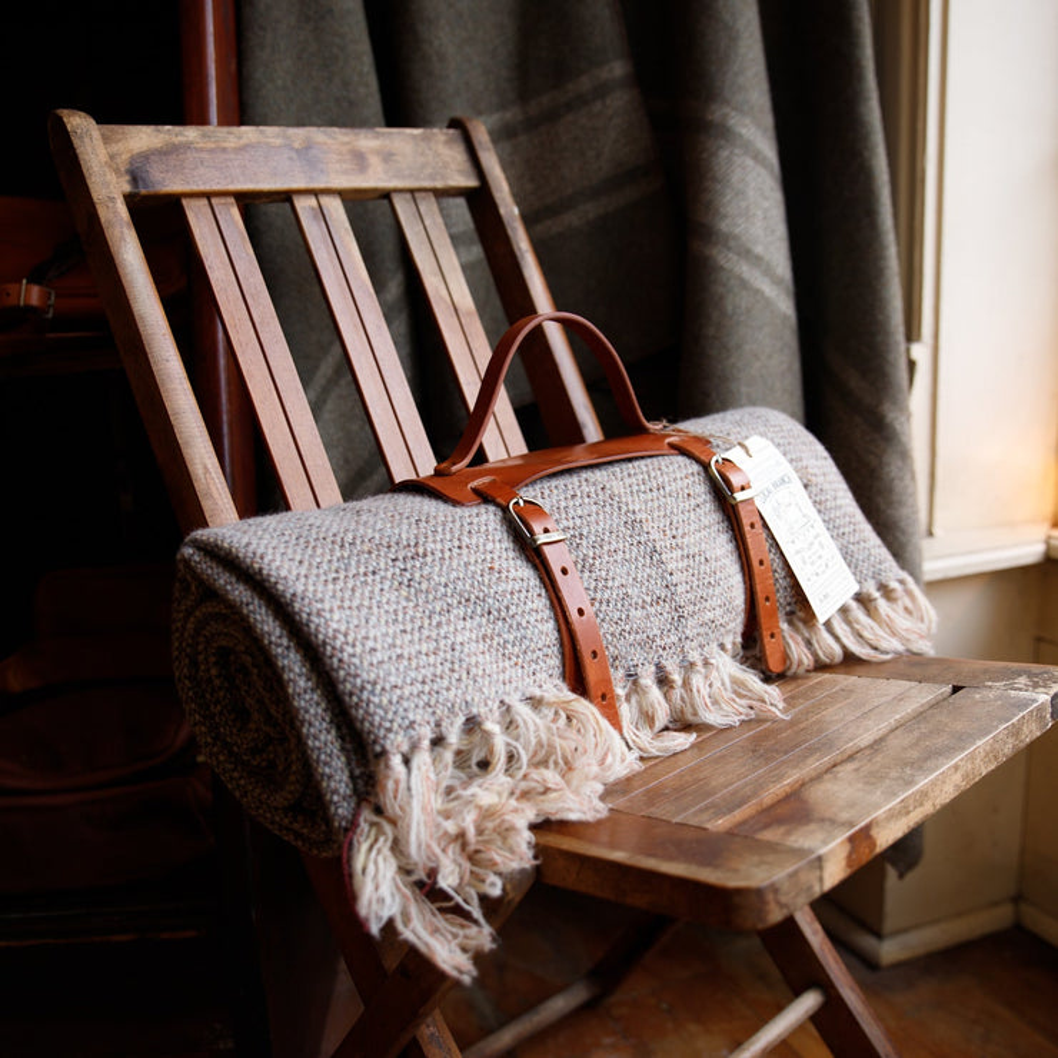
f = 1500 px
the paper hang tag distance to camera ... 96.9 centimetres.
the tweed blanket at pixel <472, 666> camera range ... 79.5 centimetres.
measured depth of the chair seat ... 78.8 centimetres.
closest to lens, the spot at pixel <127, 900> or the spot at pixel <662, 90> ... The spot at pixel <127, 900>.
